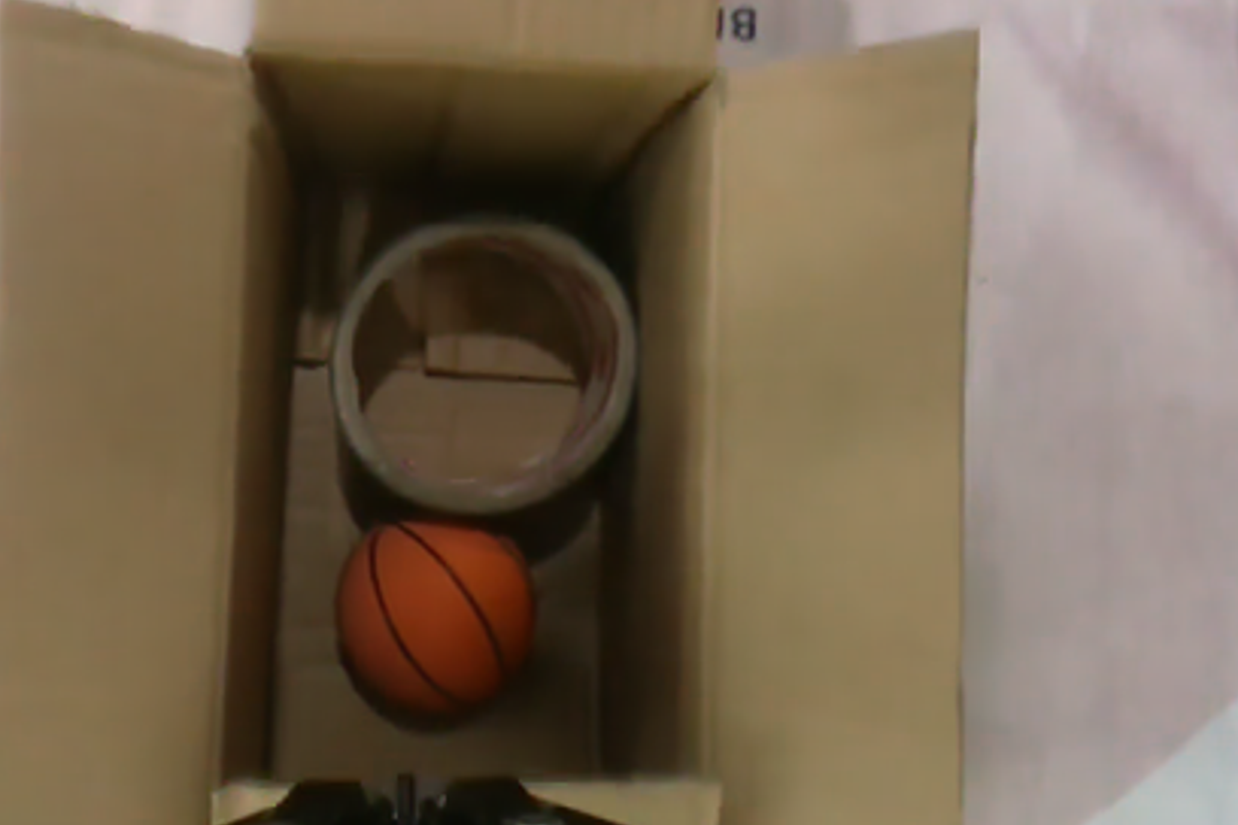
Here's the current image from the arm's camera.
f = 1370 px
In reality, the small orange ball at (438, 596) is 0.056m wide.
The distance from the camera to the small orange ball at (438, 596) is 0.385m.
